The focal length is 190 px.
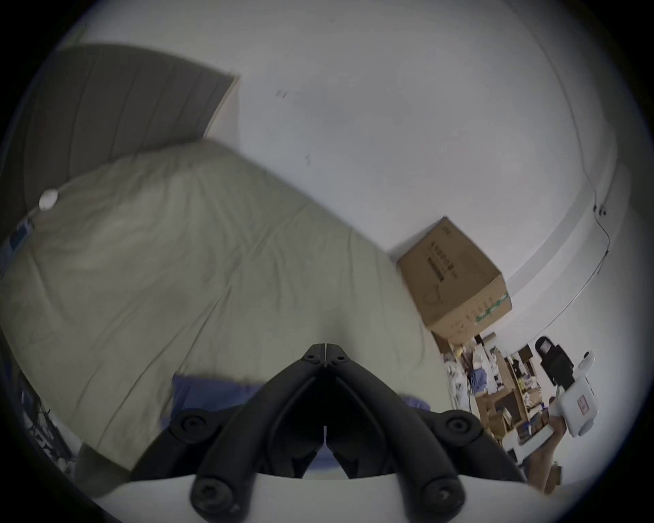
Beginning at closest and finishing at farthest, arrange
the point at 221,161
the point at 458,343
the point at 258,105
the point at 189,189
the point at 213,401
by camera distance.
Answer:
the point at 213,401
the point at 189,189
the point at 221,161
the point at 258,105
the point at 458,343

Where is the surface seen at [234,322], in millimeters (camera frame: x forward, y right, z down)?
(313, -166, 109)

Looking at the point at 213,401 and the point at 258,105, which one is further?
the point at 258,105

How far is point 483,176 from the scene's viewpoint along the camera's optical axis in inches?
37.77

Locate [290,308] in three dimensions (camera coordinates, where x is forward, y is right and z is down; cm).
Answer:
(42.6, -8.4, 10.6)

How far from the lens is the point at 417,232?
4.104 ft

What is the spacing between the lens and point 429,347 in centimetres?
76.9

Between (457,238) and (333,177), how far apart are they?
838mm

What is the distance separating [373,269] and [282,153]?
778 mm

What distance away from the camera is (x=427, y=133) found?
845 millimetres

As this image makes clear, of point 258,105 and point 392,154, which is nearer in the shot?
point 258,105

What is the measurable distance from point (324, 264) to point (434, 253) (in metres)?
0.847

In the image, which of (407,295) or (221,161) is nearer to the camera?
(221,161)

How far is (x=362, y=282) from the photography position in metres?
0.758

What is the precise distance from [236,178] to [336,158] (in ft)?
1.809

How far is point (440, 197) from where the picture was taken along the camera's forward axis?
1.084 metres

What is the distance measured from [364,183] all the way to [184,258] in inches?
39.13

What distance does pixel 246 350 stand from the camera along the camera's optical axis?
293mm

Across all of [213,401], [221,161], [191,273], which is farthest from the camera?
[221,161]

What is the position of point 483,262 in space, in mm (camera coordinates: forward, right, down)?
(798, 817, 0)

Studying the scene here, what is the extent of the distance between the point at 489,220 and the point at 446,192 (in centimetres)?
52.2

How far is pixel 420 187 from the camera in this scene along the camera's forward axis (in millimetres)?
1052

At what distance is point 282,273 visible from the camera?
491 millimetres
